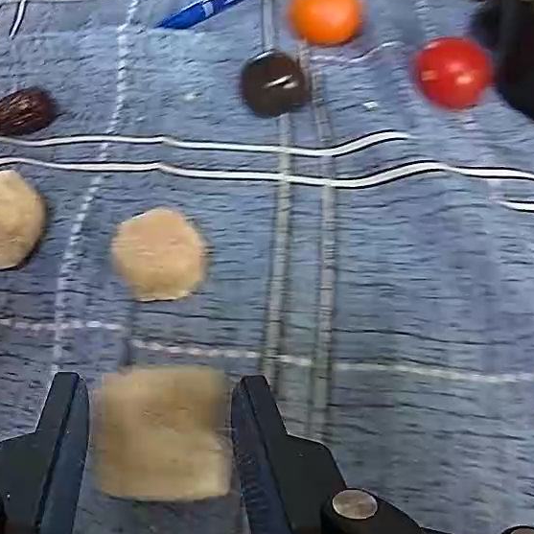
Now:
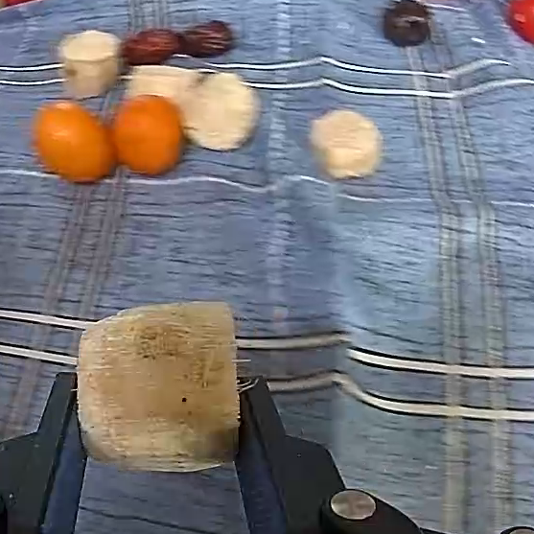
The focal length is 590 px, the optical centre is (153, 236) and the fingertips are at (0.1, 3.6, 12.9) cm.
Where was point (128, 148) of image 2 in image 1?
out of view
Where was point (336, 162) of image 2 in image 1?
[140, 285]
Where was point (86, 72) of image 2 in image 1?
out of view
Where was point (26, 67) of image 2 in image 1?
out of view
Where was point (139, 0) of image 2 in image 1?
out of view
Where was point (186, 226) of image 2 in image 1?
out of view
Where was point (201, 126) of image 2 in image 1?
out of view
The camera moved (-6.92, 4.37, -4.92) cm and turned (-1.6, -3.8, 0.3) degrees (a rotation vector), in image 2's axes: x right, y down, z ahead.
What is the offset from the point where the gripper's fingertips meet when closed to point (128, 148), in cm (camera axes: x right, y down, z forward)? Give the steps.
Same point in image 1: out of view, so can't triangulate
Depth: about 24.0 cm
Right of the camera = (x - centre x) * depth / focal length = (128 - 153) * 24.0 / 590 = -1.0 cm
Down from the camera = (y - centre y) * depth / focal length = (148 - 236) * 24.0 / 590 = -3.6 cm
From the fingertips = (right, down, depth) - fingertips = (-1.0, -3.6, 24.0) - (0.1, 3.6, 12.9) = (-1.1, -7.2, 11.1) cm
If I closed now, would that point be between the fingertips? no
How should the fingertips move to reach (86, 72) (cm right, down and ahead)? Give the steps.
Same point in image 1: out of view, so can't triangulate
Depth: about 28.5 cm
Right of the camera: about -3.3 cm
Down from the camera: about -8.2 cm
From the fingertips = (right, down, depth) - fingertips = (-3.3, -8.2, 28.5) - (0.1, 3.6, 12.9) = (-3.4, -11.8, 15.6) cm
If I closed now, would that point be between the fingertips? no
